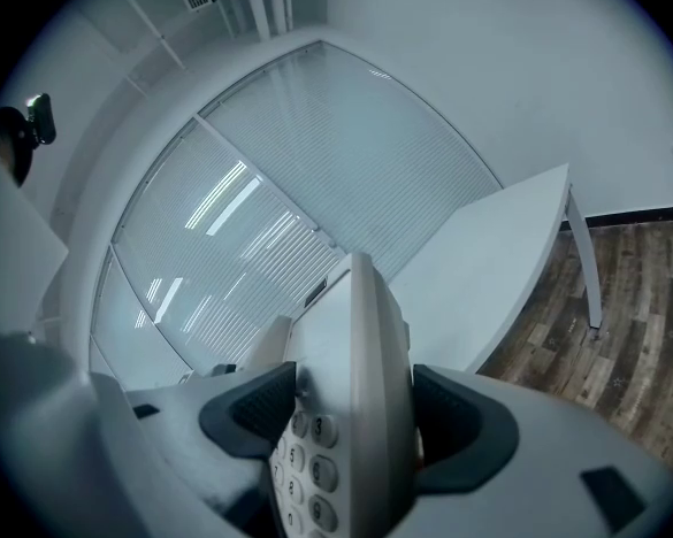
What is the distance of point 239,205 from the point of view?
31.07 inches

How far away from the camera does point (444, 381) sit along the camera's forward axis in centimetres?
6.5

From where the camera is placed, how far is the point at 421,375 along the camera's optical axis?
0.255ft

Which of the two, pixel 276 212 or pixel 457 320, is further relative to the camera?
pixel 276 212

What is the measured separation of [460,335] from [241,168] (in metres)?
1.097

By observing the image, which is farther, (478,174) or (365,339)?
(478,174)

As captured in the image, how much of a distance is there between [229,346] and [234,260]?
450 mm

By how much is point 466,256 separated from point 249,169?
1.007m

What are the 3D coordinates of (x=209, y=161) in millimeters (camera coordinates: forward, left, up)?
(782, 716, 602)

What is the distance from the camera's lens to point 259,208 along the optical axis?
0.791 m

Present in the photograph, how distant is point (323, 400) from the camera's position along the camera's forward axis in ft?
0.269

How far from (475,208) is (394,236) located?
1.293ft

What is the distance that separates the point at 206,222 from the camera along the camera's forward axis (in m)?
0.788

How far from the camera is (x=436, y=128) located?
795 mm

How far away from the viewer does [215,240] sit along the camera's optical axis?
31.09 inches

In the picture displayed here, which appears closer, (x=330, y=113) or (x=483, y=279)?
(x=483, y=279)

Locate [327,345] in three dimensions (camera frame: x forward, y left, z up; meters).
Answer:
(0.103, 0.006, -0.048)
